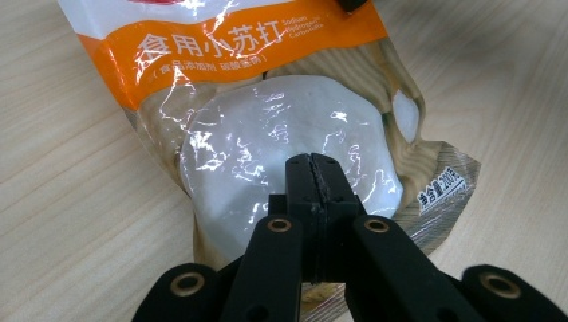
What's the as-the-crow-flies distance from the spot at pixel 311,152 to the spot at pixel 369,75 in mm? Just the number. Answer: 69
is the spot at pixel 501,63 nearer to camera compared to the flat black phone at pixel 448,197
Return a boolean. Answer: Not in view
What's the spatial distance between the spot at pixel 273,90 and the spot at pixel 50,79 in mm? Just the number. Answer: 127
